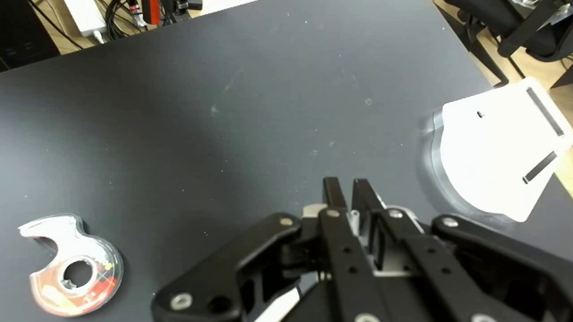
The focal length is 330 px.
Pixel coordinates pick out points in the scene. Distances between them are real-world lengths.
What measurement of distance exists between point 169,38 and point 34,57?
406 millimetres

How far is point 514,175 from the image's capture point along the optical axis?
1.526ft

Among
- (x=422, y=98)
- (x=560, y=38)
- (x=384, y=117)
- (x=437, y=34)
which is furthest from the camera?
(x=560, y=38)

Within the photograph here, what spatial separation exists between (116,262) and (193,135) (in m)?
0.145

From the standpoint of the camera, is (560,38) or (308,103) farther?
(560,38)

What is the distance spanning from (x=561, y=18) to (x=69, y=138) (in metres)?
1.549

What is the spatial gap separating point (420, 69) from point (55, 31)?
1.256 metres

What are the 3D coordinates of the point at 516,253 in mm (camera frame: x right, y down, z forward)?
(71, 29, 101)

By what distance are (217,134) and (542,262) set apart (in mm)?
319

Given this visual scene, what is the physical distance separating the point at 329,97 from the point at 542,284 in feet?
1.182

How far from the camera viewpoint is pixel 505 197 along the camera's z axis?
44.9 cm

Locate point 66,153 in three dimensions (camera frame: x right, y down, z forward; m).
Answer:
(-0.211, -0.007, 0.318)

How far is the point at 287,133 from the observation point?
1.305ft

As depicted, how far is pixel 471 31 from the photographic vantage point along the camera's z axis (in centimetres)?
161.0

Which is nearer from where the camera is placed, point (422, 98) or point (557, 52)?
point (422, 98)

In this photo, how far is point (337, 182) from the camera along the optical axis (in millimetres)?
163

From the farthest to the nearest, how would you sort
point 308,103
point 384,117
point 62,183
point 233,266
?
1. point 384,117
2. point 308,103
3. point 62,183
4. point 233,266

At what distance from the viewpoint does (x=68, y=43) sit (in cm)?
116.8

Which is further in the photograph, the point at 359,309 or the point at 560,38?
the point at 560,38

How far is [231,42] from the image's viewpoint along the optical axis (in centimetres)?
41.4

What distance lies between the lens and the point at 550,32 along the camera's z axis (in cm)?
126.3

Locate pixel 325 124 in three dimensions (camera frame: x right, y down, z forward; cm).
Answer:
(5.0, -4.6, 41.8)

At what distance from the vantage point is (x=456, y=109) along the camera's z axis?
0.469 meters
